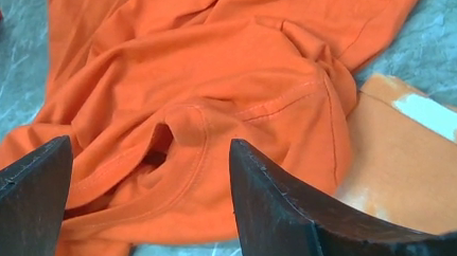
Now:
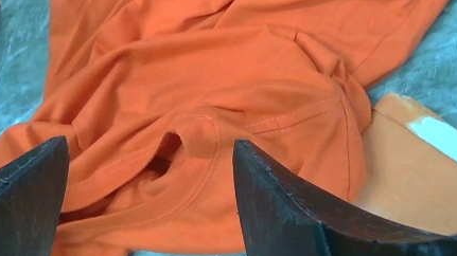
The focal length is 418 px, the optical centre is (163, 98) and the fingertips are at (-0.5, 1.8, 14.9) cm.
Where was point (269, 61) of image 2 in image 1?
[257, 51]
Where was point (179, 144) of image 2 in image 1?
[171, 135]
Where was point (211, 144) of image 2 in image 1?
[199, 132]
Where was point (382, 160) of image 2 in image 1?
[368, 139]
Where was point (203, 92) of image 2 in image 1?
[193, 85]
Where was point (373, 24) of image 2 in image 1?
[358, 9]
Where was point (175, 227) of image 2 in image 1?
[173, 218]
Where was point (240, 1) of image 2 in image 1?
out of view
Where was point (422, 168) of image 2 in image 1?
[409, 145]
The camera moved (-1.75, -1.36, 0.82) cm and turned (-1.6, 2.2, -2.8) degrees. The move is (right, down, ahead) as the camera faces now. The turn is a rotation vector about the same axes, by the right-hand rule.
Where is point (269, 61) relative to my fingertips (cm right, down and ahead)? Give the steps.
Match in image 1: (257, 51)
Lens distortion: small
Without the rotation = (257, 51) rotated by (1.6, -2.2, 2.8) degrees = (243, 44)
Shift in x = 243 − 269 = -26 px
Pixels from centre = 243 − 163 = 80 px
Depth = (focal length × move right − pixels from centre × move ahead) ÷ shift = (418 × (-1.75) − 80 × 0.82) ÷ (-26) = (-731.5 − 65.6) ÷ (-26) = -797.1 ÷ (-26) = 30.7 cm
Right of the camera = (x − centre x) × depth ÷ focal length = (269 − 163) × 30.7 ÷ 418 = 7.8 cm
Down from the camera = (y − centre y) × depth ÷ focal length = (61 − 98) × 30.7 ÷ 418 = -2.7 cm
From the fingertips = (right, down, depth) − fingertips = (7.8, -2.7, 30.7) − (-0.5, 1.8, 14.9) = (8.3, -4.5, 15.8) cm
Would the fingertips close on that exact spot? no
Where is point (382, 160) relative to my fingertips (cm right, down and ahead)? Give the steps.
Match in image 1: (368, 139)
Lens distortion: small
Without the rotation = (368, 139) rotated by (1.6, -2.2, 2.8) degrees = (346, 136)
Shift in x = 346 − 382 = -36 px
Pixels from centre = 346 − 163 = 183 px
Depth = (focal length × move right − pixels from centre × move ahead) ÷ shift = (418 × (-1.75) − 183 × 0.82) ÷ (-36) = (-731.5 − 150.06) ÷ (-36) = -881.56 ÷ (-36) = 24.5 cm
Right of the camera ≈ 13.0 cm
Down from the camera ≈ 3.7 cm
From the fingertips = (right, down, depth) − fingertips = (13.0, 3.7, 24.5) − (-0.5, 1.8, 14.9) = (13.5, 1.9, 9.6) cm
Would the fingertips close on that exact spot? no
